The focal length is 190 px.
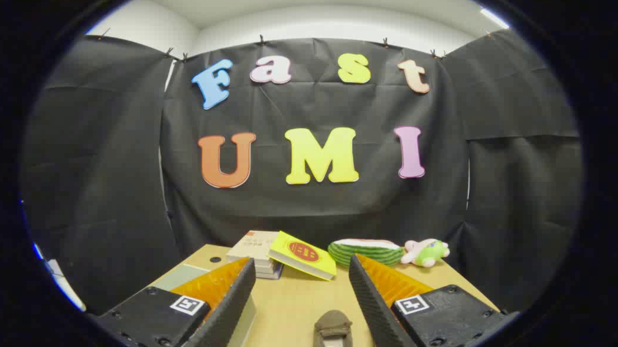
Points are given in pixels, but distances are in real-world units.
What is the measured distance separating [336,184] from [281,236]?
39.8 cm

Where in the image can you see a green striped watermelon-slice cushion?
(364, 252)

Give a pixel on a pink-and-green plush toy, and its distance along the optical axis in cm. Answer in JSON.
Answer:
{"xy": [425, 252], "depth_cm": 58.9}

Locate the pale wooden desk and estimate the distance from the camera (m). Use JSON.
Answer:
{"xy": [284, 325], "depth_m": 0.344}

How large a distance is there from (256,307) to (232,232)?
0.590 m

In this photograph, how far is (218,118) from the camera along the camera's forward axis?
0.968 m

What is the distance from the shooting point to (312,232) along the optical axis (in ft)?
3.045

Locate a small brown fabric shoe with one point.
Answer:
(334,339)

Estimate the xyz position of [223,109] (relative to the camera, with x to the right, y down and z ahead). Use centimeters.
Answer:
(-47.7, -42.4, 96.9)

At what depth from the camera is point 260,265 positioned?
1.921ft

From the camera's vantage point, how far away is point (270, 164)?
94.9 cm

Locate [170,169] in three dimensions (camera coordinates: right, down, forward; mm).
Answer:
(-822, -45, 942)

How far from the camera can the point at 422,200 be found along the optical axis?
0.926 metres

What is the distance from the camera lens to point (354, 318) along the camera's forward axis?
1.185 ft

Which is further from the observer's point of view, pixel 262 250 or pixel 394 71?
pixel 394 71

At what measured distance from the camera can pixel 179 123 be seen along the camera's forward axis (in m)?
0.959

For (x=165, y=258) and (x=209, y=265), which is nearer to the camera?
(x=209, y=265)

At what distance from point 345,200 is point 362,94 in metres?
0.654

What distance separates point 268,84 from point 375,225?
41.42 inches

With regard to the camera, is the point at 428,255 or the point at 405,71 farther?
the point at 405,71

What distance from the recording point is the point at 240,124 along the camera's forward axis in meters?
0.963
